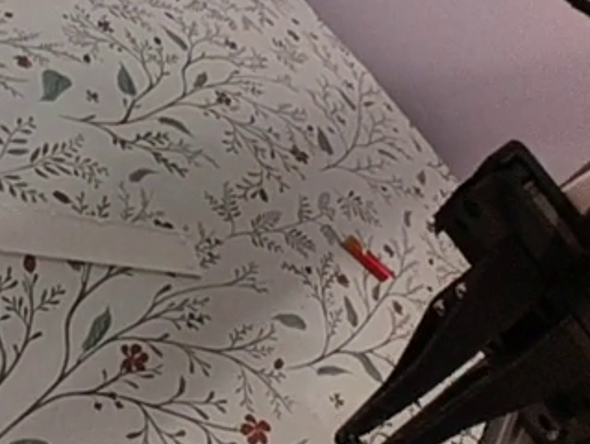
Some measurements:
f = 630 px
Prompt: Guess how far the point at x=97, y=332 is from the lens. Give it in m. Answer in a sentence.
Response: The camera sees the point at x=97, y=332 at a depth of 0.280 metres.

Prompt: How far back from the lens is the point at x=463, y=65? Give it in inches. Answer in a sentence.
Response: From where the picture was taken, the point at x=463, y=65 is about 28.9 inches away.

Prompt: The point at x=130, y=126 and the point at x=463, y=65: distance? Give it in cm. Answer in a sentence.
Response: A straight line from the point at x=130, y=126 to the point at x=463, y=65 would be 48.5 centimetres long.

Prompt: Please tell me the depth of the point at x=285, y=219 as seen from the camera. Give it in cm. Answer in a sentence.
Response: The camera sees the point at x=285, y=219 at a depth of 43.6 centimetres.

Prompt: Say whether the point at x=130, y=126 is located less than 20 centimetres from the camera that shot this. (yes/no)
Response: No

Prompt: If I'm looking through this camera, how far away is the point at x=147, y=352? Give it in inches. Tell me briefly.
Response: The depth of the point at x=147, y=352 is 11.5 inches.

